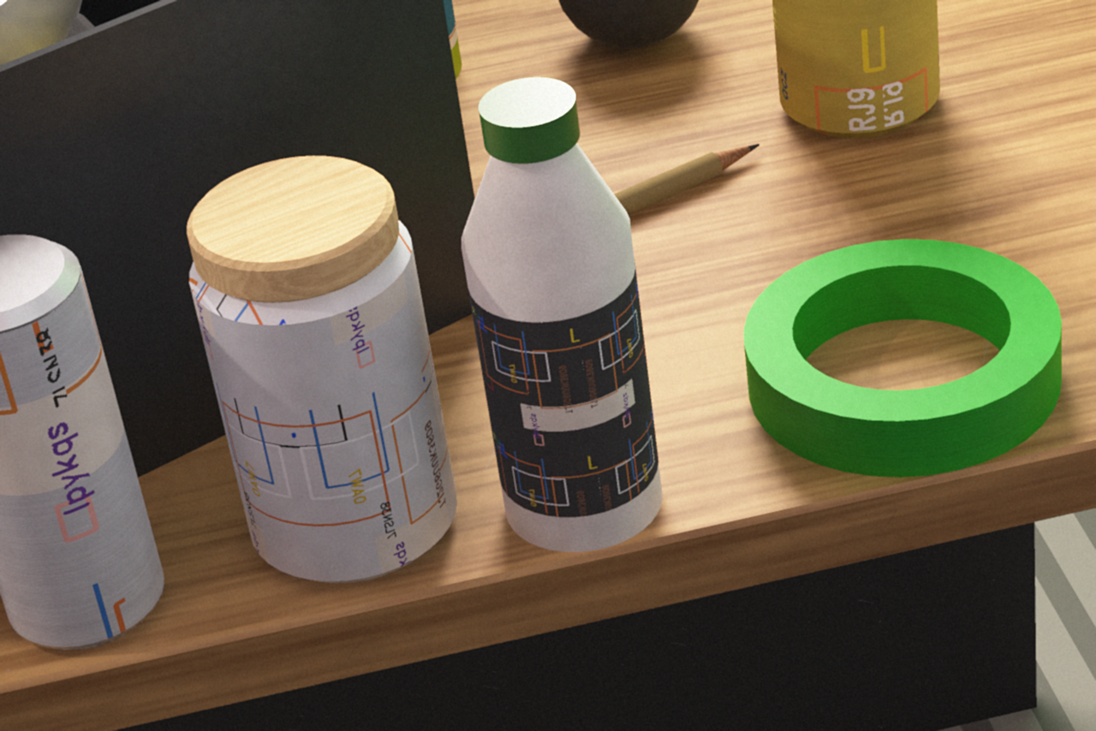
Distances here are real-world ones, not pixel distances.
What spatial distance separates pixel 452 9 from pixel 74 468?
0.39 metres

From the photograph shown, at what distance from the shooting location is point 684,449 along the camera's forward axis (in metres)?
0.89

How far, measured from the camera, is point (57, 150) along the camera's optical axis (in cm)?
83.6

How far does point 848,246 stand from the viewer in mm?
936

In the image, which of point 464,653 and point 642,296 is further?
point 464,653

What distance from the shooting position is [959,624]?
1885 mm

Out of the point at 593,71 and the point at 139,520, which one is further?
the point at 593,71

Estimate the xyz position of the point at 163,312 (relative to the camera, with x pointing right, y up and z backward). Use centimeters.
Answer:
(-13.4, 1.8, -88.9)

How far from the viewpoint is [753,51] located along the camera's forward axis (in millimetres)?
1113

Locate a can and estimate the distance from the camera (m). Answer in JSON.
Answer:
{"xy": [65, 464], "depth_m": 0.794}

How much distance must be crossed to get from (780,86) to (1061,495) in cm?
25.4

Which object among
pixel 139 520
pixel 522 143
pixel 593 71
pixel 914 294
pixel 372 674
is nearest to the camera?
pixel 522 143

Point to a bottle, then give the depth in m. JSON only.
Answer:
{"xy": [559, 329], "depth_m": 0.797}

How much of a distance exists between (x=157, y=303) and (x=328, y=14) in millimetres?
116

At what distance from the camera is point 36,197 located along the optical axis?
839 mm

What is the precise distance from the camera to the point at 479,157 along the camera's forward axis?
1.07 m

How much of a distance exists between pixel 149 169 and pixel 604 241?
0.555ft

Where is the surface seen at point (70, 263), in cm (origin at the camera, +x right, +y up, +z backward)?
(-14.7, 3.1, -78.4)

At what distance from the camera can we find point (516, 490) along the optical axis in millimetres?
846
